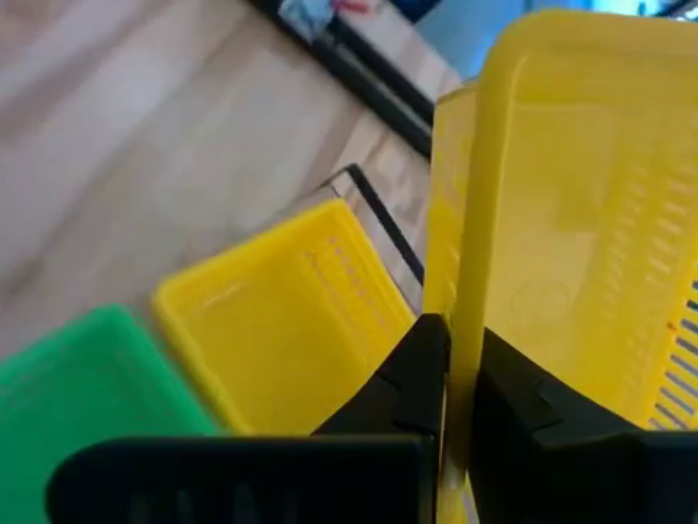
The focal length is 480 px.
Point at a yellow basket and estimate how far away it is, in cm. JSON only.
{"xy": [285, 318], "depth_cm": 29.9}
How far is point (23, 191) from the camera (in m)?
0.36
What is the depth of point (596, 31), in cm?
7.0
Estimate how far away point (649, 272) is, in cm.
18.0
